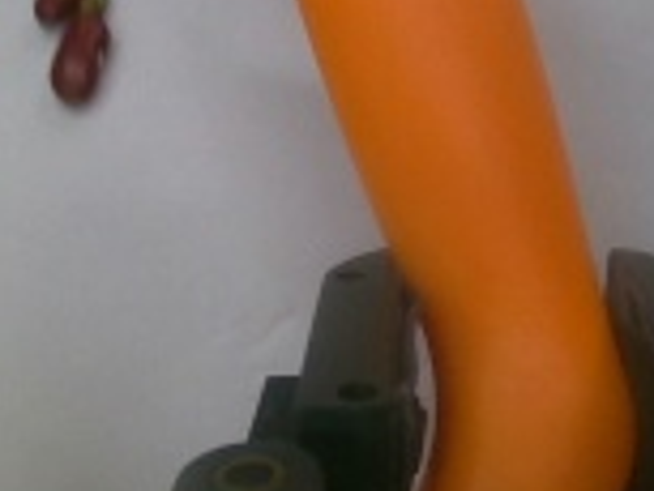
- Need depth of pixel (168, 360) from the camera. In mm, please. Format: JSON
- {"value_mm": 132}
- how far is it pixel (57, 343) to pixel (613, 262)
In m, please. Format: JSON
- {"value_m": 0.079}
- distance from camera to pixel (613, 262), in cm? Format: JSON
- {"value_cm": 9.7}
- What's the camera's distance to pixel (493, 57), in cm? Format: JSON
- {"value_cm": 9.2}
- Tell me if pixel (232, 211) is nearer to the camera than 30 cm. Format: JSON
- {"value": true}
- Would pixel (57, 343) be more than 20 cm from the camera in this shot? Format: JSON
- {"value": false}
